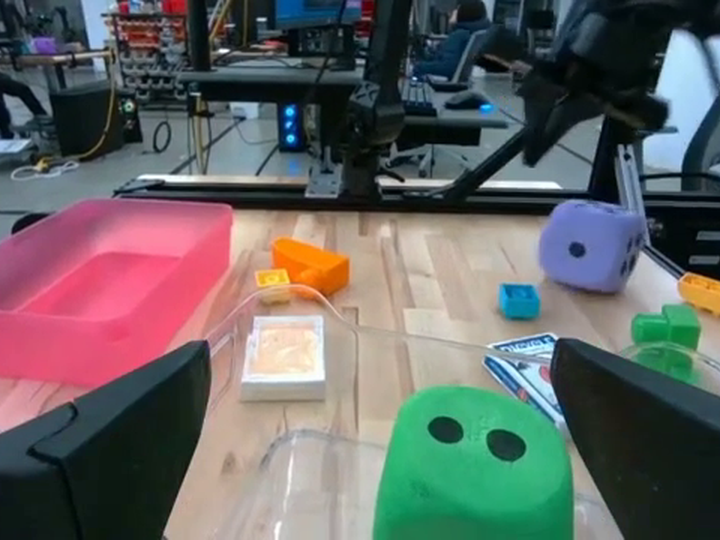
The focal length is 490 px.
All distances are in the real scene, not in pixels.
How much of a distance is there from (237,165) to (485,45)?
3.93 m

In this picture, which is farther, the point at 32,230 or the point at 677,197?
the point at 677,197

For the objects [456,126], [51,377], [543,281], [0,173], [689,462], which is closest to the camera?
[689,462]

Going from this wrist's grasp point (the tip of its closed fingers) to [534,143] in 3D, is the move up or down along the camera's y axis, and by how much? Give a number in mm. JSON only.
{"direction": "up", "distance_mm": 140}

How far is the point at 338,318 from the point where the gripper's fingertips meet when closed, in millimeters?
361

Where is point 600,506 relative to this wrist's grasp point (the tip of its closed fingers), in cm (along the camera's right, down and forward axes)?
(13.4, 11.8, 17.5)

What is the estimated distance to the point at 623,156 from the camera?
2.316ft

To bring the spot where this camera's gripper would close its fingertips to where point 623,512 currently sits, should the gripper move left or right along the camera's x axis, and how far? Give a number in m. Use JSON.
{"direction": "right", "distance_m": 0.040}

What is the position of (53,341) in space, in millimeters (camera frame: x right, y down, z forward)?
(-222, 52, 341)

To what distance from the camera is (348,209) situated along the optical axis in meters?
0.75

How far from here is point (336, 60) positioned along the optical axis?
132.6 cm

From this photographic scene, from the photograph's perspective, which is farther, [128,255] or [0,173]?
[0,173]

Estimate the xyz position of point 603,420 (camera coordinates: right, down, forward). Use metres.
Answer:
(0.044, 0.028, 0.090)

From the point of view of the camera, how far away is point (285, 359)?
14.54 inches

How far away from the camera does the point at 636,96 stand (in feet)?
1.44

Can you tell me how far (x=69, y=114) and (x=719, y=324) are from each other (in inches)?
192.20

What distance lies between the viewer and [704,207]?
0.75m

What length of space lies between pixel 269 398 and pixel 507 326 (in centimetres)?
24.1

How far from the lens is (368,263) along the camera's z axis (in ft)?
1.92

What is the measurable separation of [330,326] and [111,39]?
5.17 metres

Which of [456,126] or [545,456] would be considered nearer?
[545,456]

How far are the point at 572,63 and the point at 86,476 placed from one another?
48.0 cm

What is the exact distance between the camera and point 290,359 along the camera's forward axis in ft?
1.21

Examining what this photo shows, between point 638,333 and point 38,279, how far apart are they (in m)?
0.56

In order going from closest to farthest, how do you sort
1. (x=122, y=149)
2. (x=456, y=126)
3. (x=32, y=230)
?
(x=32, y=230) < (x=456, y=126) < (x=122, y=149)

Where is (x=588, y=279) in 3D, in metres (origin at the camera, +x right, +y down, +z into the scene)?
(0.242, 0.011, 0.524)

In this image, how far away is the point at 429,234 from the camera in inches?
26.54
